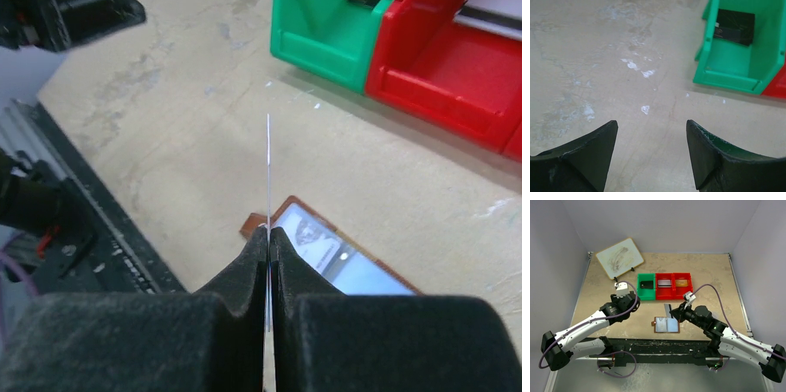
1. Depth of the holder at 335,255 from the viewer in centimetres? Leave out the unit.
28.5
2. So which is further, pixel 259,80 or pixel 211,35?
pixel 211,35
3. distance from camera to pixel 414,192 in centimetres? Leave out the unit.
28.2
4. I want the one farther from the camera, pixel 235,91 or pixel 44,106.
pixel 44,106
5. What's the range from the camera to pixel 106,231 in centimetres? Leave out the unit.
41.7
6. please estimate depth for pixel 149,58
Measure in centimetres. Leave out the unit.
50.2
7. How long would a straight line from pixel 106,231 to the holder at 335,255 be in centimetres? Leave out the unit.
28.4
